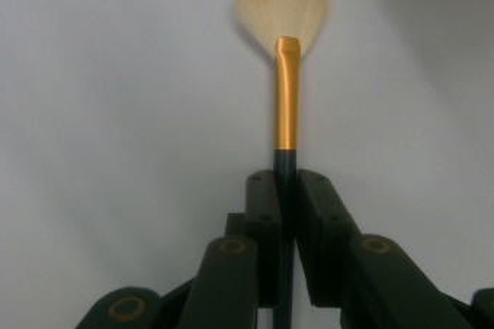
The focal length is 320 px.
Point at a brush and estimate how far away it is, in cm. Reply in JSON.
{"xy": [282, 22], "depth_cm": 8.9}
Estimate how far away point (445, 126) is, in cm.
11.2
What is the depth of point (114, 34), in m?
0.110
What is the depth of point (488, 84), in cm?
11.0
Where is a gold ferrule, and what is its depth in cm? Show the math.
Pixel: (288, 47)
Opposite edges: (287, 38), (287, 148)
Apparent size = 148 - 38 = 110 px
Actual size ~ 3.2 cm
Depth = focal length * actual size / apparent size = 320 * 3.2 / 110 = 9.3 cm
